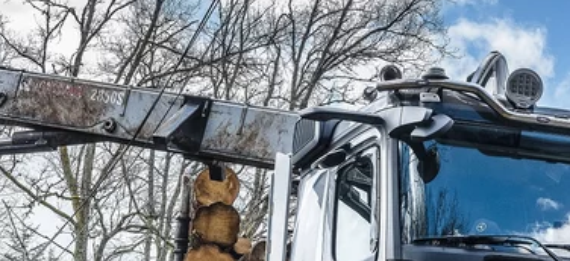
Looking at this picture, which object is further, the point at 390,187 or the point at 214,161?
the point at 214,161

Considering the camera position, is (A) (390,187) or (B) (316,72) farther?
(B) (316,72)

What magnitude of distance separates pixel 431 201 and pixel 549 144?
83 centimetres

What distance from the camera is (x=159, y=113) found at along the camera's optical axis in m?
8.04

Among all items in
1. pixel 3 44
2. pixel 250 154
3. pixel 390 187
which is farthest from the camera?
pixel 3 44

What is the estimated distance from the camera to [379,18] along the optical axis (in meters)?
21.1

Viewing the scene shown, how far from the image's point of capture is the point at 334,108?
5605 mm

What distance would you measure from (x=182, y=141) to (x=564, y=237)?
358 cm

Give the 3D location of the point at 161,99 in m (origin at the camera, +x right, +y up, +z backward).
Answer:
(-1.00, 0.25, -8.04)

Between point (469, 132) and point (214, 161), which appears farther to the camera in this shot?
point (214, 161)

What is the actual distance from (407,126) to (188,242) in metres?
3.20

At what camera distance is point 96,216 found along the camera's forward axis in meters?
19.3

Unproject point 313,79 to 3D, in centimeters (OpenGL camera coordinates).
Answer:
(55, 101, -2029)

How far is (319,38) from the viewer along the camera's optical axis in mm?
21044

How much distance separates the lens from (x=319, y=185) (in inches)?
243

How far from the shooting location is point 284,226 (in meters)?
6.35

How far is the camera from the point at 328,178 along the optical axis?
19.8 ft

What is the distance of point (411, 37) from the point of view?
20819mm

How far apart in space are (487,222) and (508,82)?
92 centimetres

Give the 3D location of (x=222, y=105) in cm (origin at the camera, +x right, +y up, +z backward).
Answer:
(-51, 20, -807)

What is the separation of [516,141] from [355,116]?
0.88 meters

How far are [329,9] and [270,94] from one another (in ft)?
7.85

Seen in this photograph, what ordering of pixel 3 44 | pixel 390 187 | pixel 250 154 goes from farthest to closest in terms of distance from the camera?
pixel 3 44
pixel 250 154
pixel 390 187
